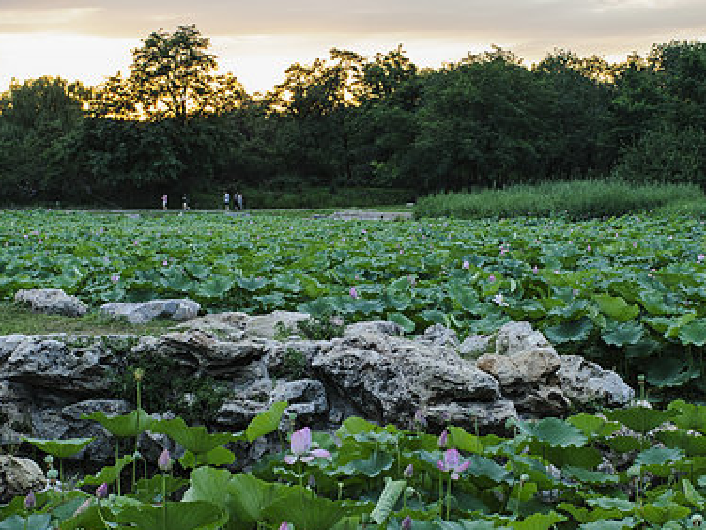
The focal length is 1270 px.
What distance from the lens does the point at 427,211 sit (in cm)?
2932

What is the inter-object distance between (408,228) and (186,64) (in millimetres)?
33205

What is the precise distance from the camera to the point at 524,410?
671cm

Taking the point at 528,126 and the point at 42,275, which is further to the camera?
the point at 528,126

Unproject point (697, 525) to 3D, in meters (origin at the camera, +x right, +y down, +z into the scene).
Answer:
(0.93, 0.70, 3.37)

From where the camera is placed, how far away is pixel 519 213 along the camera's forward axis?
87.5 ft

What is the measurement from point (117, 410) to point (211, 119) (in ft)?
143

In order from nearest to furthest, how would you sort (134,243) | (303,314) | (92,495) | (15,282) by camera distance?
(92,495), (303,314), (15,282), (134,243)

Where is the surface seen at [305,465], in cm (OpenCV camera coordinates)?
(-15, 63, 395)

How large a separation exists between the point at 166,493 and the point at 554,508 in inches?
57.3

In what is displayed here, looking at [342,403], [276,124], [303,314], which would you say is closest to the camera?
[342,403]

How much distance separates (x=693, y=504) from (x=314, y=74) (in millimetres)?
55694

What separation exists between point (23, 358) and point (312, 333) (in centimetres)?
196

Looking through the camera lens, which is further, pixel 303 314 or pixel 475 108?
pixel 475 108

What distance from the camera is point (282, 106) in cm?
5915

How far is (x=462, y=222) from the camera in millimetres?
22023

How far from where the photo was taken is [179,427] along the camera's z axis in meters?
3.33

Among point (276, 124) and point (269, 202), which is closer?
point (269, 202)

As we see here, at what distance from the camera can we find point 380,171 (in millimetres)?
49169

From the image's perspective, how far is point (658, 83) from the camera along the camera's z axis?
4984cm

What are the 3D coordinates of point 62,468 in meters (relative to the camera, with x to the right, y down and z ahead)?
(-1.45, 1.02, 6.34)

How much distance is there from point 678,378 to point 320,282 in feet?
10.4

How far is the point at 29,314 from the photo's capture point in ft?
29.6
